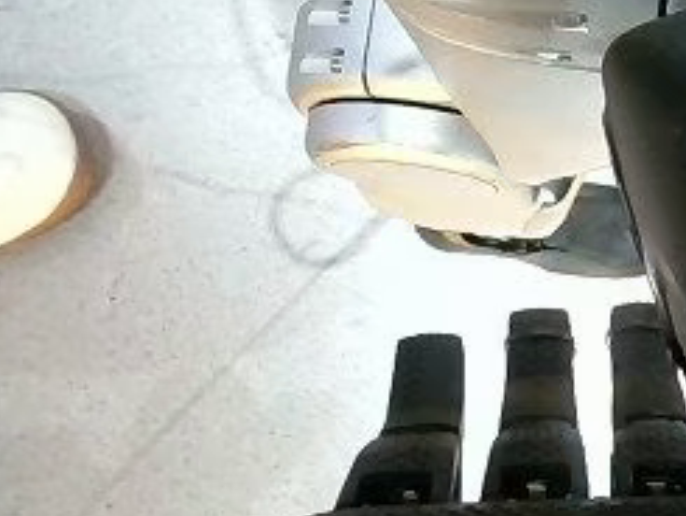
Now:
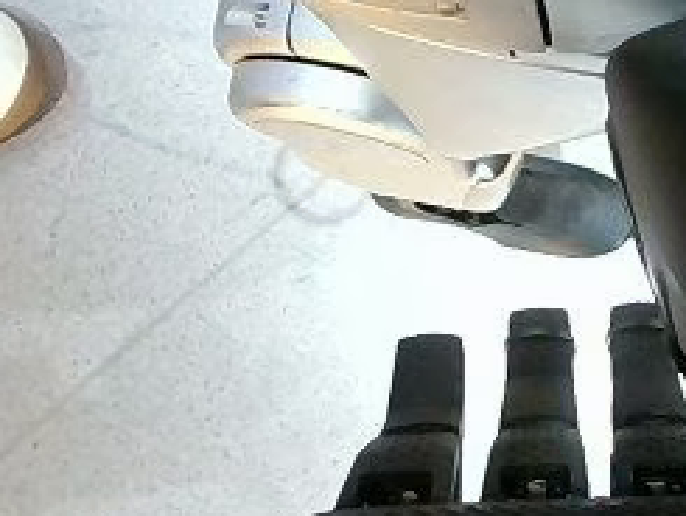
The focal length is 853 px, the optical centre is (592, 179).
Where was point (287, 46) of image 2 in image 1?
[363, 88]
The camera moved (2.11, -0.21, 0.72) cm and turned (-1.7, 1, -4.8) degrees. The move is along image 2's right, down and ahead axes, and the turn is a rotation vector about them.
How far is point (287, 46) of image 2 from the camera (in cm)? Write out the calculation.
Same point in image 1: (363, 88)
Lens distortion: small
With the camera's turn undone = (363, 88) rotated by (1.7, -1, 4.8) degrees = (356, 42)
Parallax in x = 356 − 287 = 69 px
Pixels from centre = 356 − 592 = -236 px
Depth = (focal length × move right − pixels from centre × move ahead) / parallax = (853 × 2.11 − (-236) × 0.72) / 69 = (1799.83 − (-169.92)) / 69 = 1969.75 / 69 = 28.5 cm
